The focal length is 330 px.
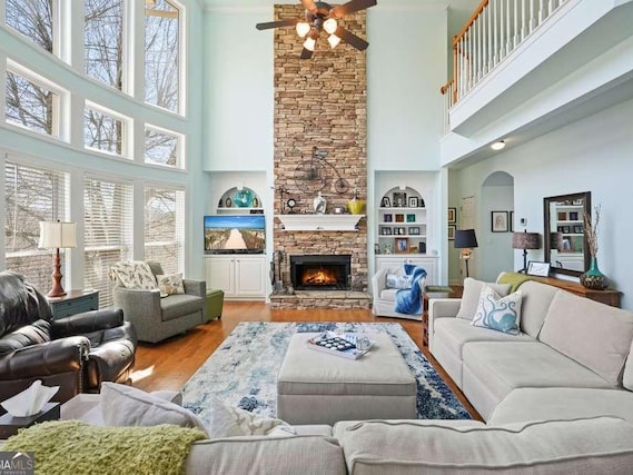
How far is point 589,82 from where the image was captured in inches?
107

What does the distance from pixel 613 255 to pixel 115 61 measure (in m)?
6.73

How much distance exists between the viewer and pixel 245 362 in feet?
11.0

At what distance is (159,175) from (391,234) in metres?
4.31

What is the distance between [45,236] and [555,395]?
4.20 m

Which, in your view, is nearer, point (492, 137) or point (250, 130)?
point (492, 137)

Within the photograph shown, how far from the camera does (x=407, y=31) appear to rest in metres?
6.09

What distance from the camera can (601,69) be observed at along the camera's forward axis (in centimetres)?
260

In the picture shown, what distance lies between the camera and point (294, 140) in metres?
6.18

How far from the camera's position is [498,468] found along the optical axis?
0.72 metres

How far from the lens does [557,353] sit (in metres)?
2.33

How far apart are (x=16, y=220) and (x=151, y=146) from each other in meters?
2.50

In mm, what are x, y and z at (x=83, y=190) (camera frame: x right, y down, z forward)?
(-2844, -572, 4064)

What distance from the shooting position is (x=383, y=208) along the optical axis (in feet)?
21.6

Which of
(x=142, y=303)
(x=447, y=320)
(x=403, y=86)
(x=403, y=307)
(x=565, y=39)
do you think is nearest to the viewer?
(x=565, y=39)

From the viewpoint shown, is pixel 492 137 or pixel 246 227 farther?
pixel 246 227

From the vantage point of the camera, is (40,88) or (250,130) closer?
(40,88)

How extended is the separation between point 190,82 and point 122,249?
317 centimetres

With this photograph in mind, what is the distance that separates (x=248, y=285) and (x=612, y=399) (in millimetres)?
5417

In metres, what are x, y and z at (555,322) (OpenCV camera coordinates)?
(1.80, 0.64, 2.47)

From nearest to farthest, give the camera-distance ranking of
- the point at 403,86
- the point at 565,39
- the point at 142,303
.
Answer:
the point at 565,39 < the point at 142,303 < the point at 403,86

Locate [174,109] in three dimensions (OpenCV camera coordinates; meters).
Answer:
(-2.47, -2.22, 5.74)

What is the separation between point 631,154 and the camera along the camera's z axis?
343 centimetres
